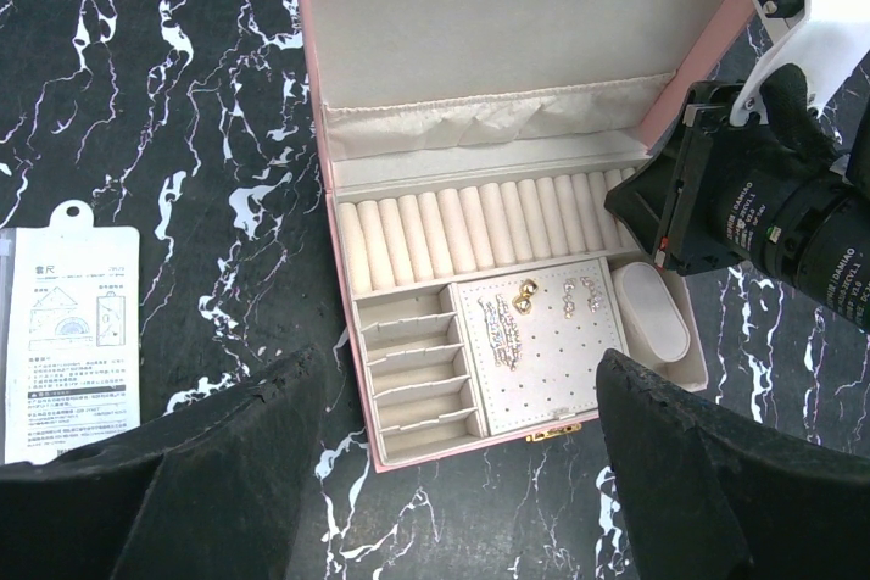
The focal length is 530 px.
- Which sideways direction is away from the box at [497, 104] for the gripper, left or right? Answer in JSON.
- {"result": "left"}
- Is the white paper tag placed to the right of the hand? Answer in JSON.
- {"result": false}
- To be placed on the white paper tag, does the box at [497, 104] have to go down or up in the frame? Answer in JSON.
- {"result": "down"}
